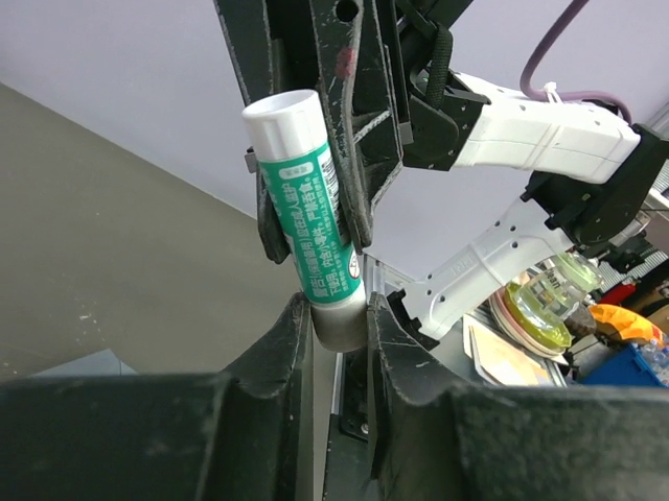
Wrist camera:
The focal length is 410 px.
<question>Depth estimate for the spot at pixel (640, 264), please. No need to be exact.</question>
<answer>407 cm from the camera.</answer>
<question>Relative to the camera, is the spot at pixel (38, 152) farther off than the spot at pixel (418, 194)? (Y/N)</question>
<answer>N</answer>
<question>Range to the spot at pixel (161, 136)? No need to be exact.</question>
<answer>Its depth is about 73 cm.</answer>
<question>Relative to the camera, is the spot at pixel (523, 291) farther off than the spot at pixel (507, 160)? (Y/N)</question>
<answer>Y</answer>
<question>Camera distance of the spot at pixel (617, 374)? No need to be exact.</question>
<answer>That's 252 cm.</answer>
